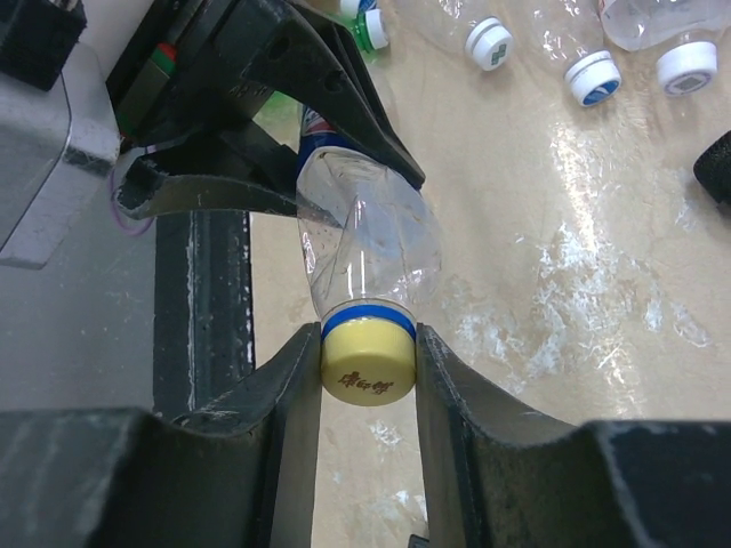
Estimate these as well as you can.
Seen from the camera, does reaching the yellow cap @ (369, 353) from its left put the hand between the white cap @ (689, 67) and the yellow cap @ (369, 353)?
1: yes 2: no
2
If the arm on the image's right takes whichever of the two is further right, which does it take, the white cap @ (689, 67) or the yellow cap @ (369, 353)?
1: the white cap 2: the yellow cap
1
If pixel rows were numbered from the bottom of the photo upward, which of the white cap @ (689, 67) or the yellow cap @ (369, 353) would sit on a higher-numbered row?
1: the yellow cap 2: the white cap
2
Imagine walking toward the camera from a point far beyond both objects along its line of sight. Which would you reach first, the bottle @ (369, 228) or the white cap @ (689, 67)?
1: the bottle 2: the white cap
2
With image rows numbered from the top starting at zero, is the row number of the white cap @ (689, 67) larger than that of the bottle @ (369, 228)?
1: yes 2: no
2
